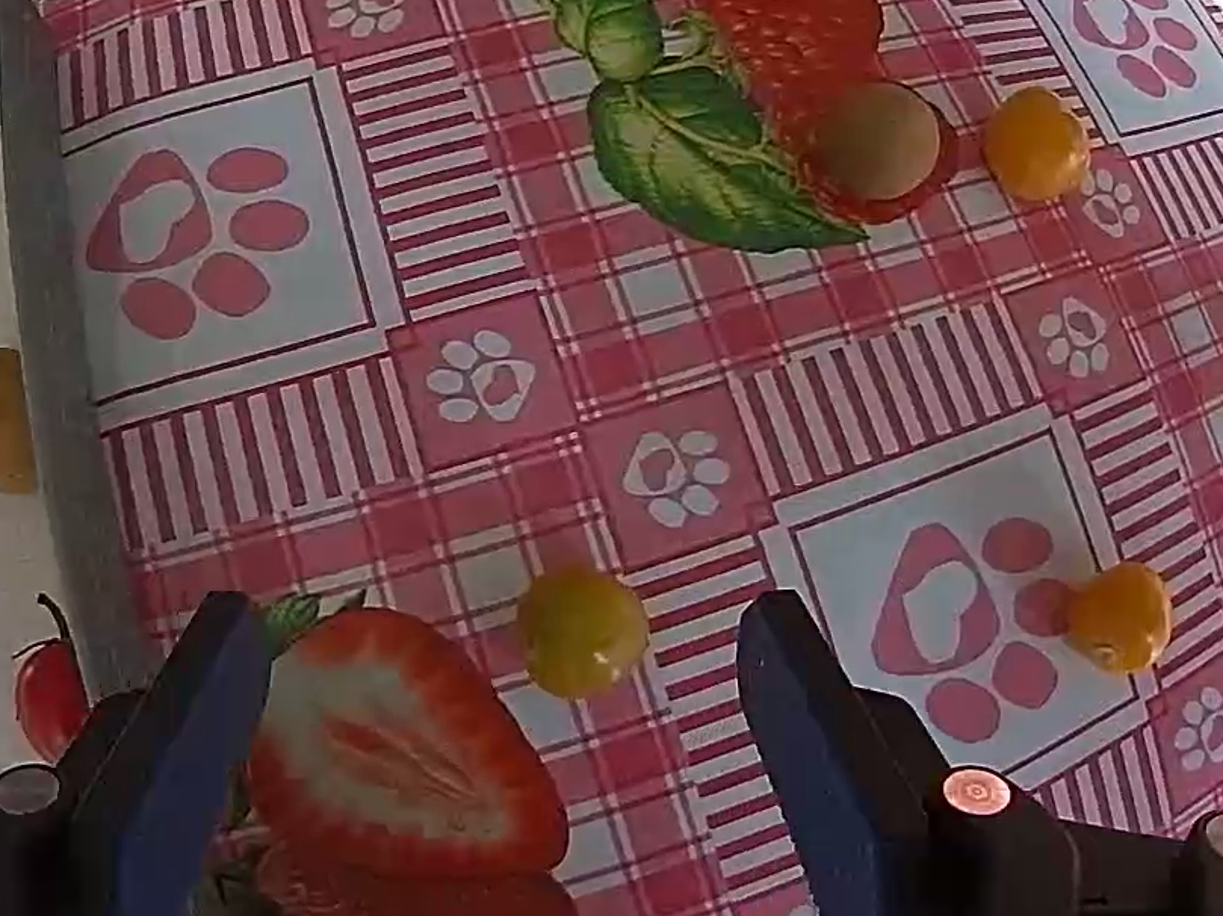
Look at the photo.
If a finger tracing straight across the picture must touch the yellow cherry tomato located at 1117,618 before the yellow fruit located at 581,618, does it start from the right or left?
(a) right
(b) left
(a) right
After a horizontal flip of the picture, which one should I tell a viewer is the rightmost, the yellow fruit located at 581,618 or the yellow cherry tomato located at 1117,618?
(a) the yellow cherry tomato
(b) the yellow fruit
(b) the yellow fruit
